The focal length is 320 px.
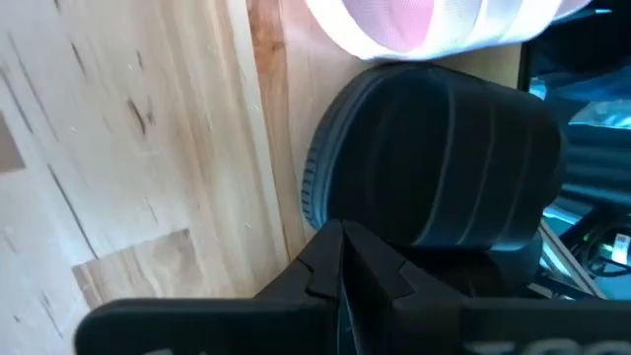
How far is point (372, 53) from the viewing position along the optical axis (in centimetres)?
16.0

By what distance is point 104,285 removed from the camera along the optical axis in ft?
0.423

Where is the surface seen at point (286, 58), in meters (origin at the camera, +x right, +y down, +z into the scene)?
(-0.015, -0.057, 0.149)

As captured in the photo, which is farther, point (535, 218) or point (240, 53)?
point (535, 218)

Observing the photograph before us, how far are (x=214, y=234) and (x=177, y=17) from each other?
92 millimetres

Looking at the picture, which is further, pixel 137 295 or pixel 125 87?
pixel 137 295

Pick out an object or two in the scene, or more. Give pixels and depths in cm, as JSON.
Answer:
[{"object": "black slide", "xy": [454, 169], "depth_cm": 15.6}]

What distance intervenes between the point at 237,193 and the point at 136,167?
0.143ft

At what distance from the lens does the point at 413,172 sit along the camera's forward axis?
6.14 inches

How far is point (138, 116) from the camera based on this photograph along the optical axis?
4.79 inches

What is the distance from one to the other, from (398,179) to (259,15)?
0.098 meters

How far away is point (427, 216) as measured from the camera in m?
0.158

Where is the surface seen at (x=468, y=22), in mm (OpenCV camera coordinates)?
(69, -72, 145)

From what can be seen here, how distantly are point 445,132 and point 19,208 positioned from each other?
0.564 feet

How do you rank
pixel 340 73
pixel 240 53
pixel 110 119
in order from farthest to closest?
pixel 340 73, pixel 240 53, pixel 110 119

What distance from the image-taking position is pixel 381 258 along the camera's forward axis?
0.076 metres

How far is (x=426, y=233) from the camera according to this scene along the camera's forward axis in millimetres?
160

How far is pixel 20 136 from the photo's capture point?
104mm
